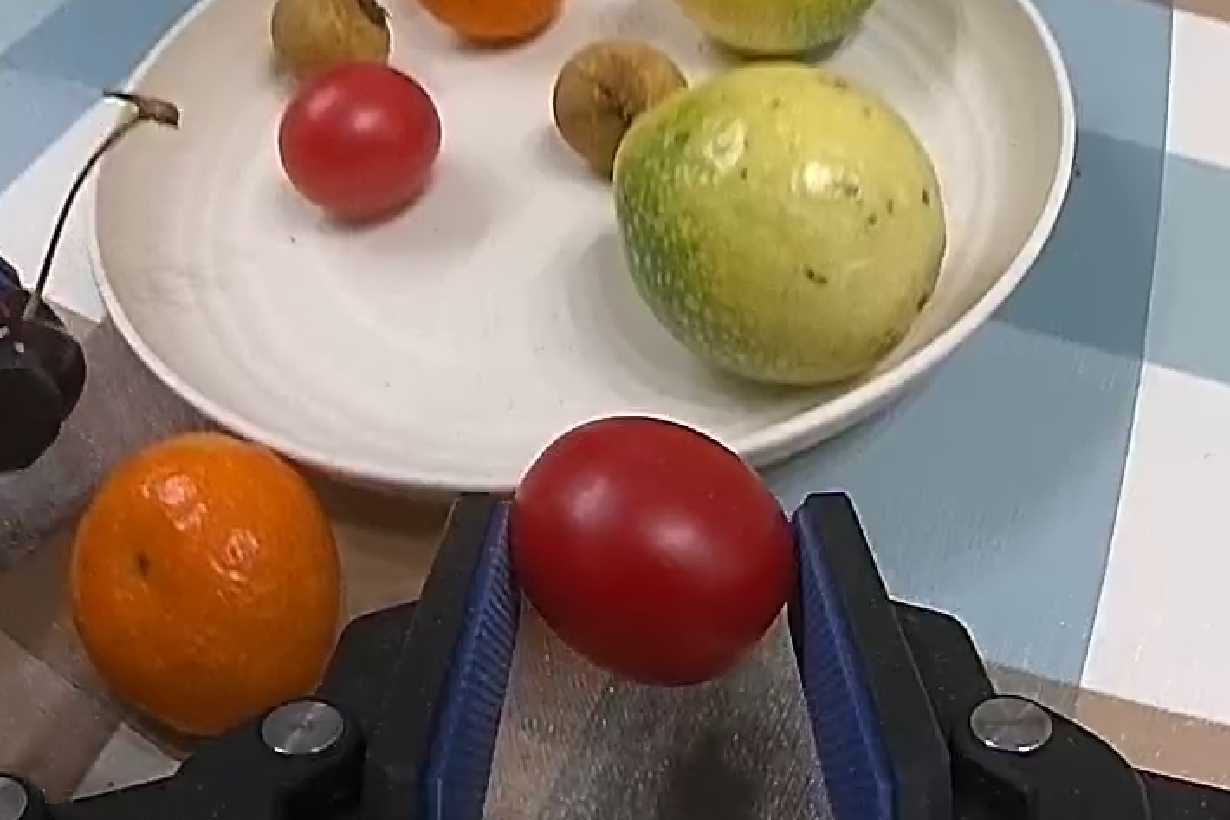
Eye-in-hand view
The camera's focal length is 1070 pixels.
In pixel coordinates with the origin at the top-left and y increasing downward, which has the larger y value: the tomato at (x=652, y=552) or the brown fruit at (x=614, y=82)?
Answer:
the tomato
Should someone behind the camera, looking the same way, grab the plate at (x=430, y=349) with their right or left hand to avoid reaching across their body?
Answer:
left
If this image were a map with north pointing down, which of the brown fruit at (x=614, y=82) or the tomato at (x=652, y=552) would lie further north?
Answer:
the tomato
